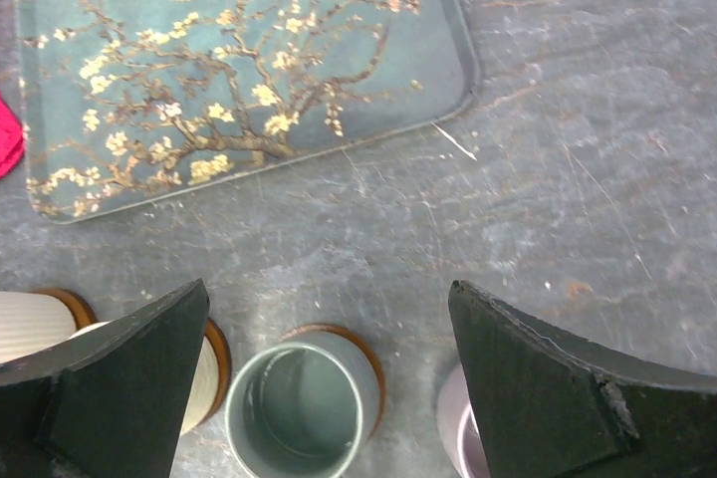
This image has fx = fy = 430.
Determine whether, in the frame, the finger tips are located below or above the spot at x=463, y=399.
Above
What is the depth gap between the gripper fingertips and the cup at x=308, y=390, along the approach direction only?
About 0.048m
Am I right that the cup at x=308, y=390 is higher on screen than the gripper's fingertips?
No
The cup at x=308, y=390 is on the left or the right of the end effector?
Left
